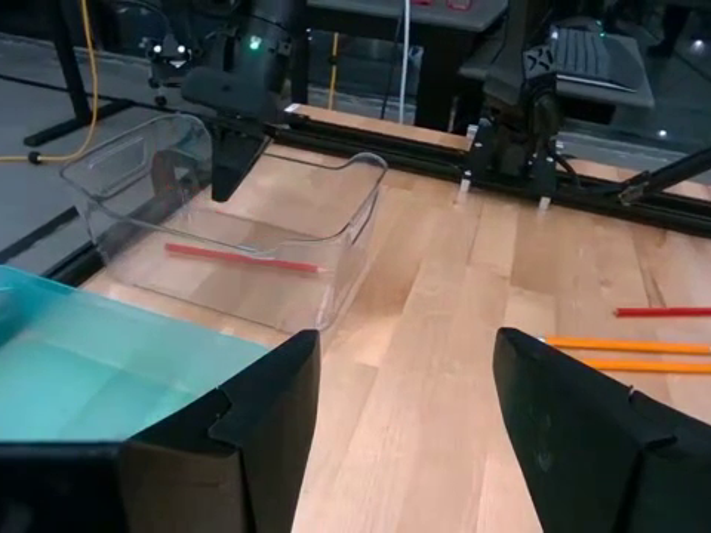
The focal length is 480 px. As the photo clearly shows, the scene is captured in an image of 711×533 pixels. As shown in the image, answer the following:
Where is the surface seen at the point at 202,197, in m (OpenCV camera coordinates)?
(-0.188, -0.084, 0.591)

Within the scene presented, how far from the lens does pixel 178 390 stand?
36.2 centimetres

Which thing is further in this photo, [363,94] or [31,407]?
[363,94]

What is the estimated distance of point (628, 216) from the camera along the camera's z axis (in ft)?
2.07

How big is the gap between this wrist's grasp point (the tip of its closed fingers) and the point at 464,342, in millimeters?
334

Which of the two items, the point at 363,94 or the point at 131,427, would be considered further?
the point at 363,94

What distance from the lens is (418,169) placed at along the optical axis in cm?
69.1

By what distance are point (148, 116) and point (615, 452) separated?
3.39 m

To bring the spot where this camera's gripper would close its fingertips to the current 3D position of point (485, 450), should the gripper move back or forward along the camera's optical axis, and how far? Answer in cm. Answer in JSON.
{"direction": "forward", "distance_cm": 23.4}

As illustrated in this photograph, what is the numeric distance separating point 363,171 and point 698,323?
0.44 m

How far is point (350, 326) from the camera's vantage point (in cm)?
43.4

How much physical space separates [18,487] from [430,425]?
346mm

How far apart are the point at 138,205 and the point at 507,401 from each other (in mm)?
492

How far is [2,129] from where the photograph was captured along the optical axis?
270.8 centimetres

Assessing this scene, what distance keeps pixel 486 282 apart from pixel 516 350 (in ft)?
1.39

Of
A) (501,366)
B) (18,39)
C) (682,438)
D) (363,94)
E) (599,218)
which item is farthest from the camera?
(18,39)

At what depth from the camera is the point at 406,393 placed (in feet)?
1.24

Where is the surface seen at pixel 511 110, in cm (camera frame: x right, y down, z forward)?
(19.4, -19.4, 59.3)

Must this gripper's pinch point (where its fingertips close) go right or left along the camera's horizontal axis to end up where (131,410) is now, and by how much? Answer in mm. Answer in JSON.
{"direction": "left", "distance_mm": 173}

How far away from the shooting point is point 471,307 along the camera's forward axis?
46.6cm

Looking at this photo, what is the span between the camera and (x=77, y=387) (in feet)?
1.17

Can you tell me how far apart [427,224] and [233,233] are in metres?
0.23

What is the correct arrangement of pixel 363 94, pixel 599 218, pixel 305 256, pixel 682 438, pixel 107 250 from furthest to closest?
pixel 363 94 > pixel 599 218 > pixel 107 250 > pixel 305 256 > pixel 682 438

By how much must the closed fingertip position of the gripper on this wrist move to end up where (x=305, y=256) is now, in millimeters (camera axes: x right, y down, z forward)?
(-50, -28, 268)

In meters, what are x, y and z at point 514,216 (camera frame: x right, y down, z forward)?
(0.206, -0.064, 0.616)

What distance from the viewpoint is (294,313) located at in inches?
16.81

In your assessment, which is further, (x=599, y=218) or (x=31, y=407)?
(x=599, y=218)
